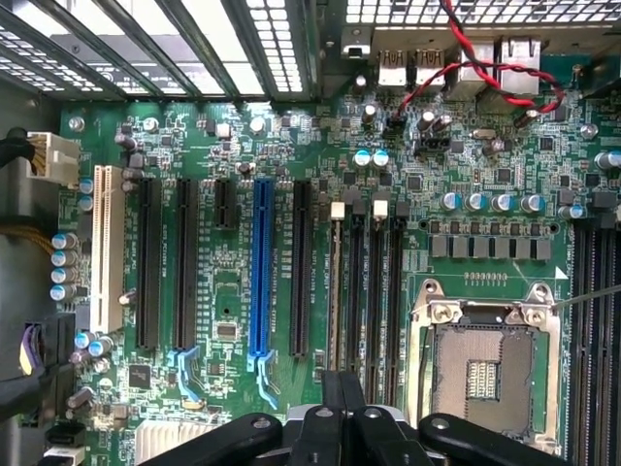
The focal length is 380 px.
Q1. I'd like the distance from the camera to the CPU socket. Answer "N/A" if you can't see it.
A1. about 19.8 cm

Q2. Measure the spot at pixel (418, 53) to the spot at pixel (368, 285), straight line.
A2. about 11.8 cm

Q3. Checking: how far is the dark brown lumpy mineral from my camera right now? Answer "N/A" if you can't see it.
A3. N/A

Q4. I want to know how far the spot at pixel (23, 22) is from the camera.
A4. about 13.4 cm

